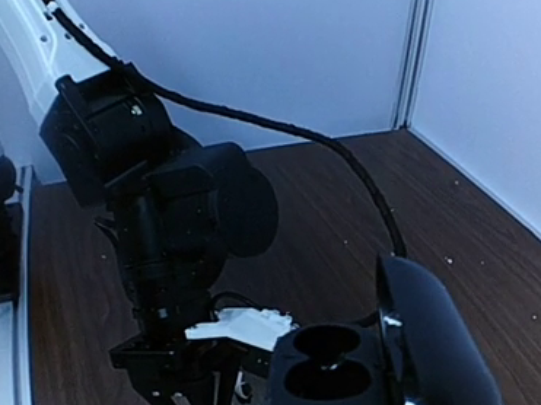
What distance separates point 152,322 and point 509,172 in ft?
2.093

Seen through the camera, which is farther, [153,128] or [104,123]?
[153,128]

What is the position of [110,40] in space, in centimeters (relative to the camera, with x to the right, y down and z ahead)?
(-25.0, -24.8, 71.0)

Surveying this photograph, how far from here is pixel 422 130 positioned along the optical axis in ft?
3.124

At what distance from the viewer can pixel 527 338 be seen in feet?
1.668

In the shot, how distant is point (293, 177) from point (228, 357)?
45.7 centimetres

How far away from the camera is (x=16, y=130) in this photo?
73.5cm

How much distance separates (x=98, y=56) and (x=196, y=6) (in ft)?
1.516

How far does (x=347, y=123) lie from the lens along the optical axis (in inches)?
38.03

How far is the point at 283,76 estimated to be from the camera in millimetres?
857

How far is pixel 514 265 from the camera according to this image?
619 mm

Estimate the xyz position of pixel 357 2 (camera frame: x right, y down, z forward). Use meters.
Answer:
(0.151, -0.360, 0.827)

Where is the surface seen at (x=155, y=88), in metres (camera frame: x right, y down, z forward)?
(-0.082, -0.081, 0.340)

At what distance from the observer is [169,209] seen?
31.2cm

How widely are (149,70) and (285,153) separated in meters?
0.268

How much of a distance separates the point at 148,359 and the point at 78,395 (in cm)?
17.6

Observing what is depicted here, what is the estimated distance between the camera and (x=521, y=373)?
0.468 m

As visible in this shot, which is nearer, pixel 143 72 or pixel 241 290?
pixel 241 290

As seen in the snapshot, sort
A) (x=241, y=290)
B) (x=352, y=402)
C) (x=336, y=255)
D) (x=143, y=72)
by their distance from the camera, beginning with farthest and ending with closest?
(x=143, y=72) > (x=336, y=255) > (x=241, y=290) > (x=352, y=402)

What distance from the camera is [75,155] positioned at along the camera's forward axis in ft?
1.011

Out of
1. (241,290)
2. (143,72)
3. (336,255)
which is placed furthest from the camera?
(143,72)

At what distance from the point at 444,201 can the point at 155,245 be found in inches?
21.44
